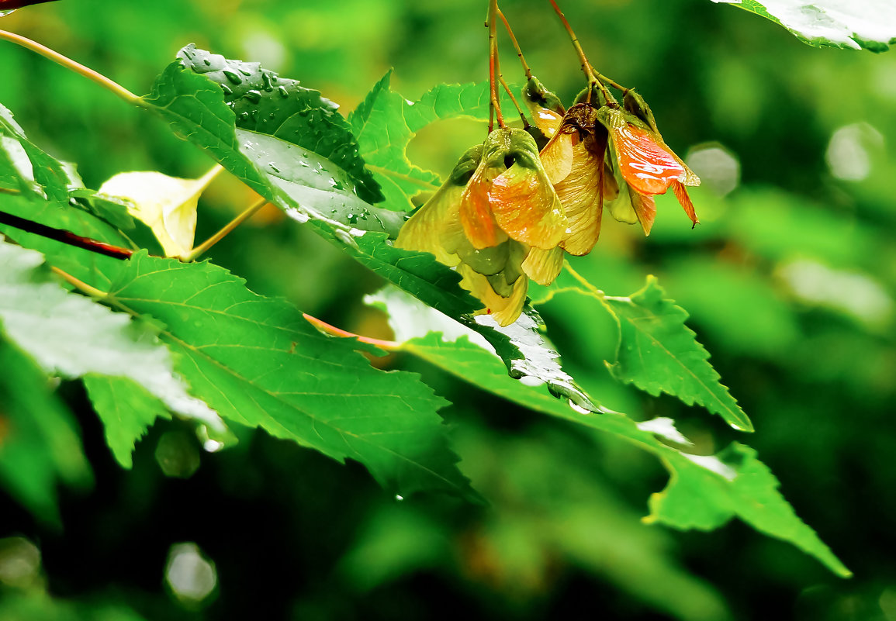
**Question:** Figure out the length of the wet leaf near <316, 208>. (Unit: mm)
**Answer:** About 72 mm.

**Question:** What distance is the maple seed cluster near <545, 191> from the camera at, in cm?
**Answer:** About 15.1 cm.

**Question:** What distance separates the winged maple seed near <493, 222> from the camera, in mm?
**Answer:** About 153 mm.

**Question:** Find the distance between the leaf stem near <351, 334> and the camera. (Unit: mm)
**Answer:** About 177 mm.

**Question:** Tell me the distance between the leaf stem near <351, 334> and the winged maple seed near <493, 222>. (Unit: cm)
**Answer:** About 3.5 cm.

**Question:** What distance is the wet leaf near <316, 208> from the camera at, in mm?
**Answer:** About 157 mm.

